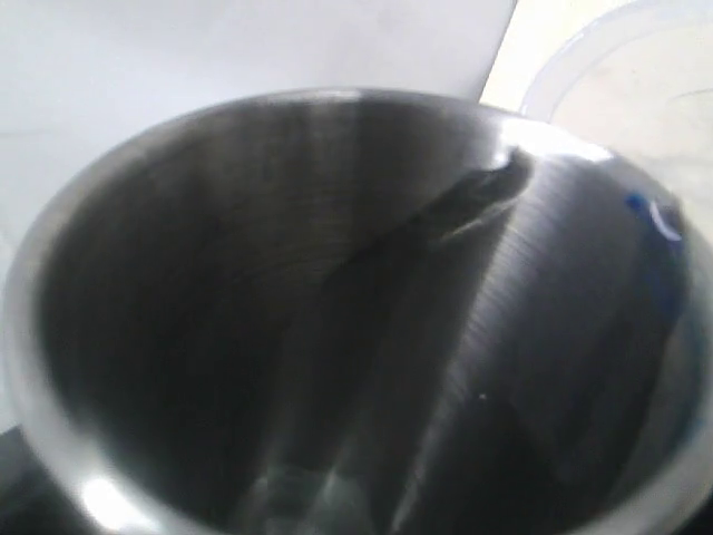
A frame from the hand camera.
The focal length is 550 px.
Question: How far off is the spot at pixel (58, 76) from whoever took this picture?
Answer: 10.5 in.

Question: how far is the spot at pixel (46, 193) from the spot at pixel (263, 29) in real life
Answer: Looks like 6.0 in.

Question: From this vantage point, how far off is the spot at pixel (46, 193)?
Answer: Estimated at 10.6 in.

Question: The spot at pixel (107, 133) — depth?
Answer: Around 11.2 in.

Question: Is the spot at pixel (233, 54) nearer than 7 in to the camera or not?
Answer: No.

